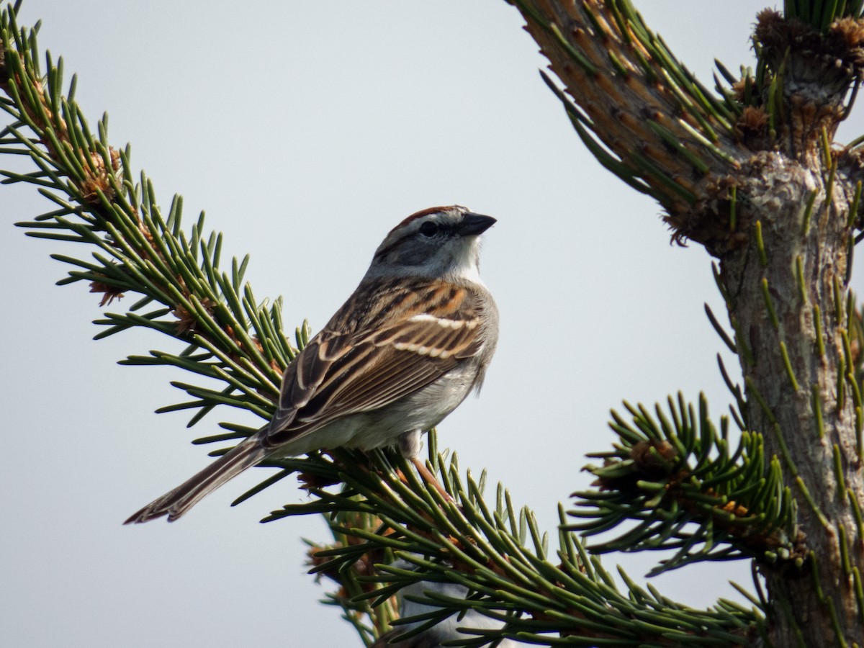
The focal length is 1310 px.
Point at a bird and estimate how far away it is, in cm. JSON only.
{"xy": [379, 358], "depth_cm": 34.7}
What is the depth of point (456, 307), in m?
0.38
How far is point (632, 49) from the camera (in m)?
0.23
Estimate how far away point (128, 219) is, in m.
0.28
